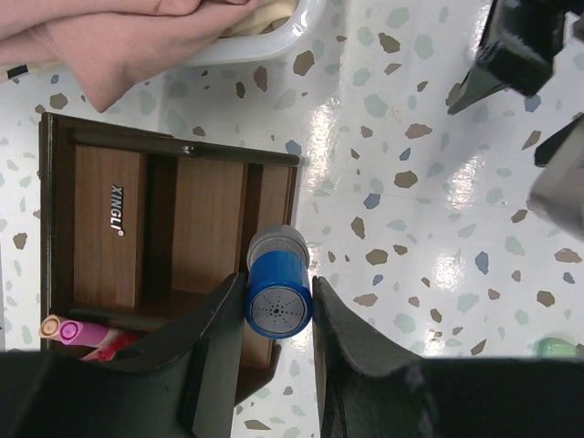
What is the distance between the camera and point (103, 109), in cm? Around 20.0 cm.
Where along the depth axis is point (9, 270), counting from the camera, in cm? Close to 36.9 cm.
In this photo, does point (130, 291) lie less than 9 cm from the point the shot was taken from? no
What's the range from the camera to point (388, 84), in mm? About 291 mm.
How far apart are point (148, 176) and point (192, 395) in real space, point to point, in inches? I'd say 6.6 in.
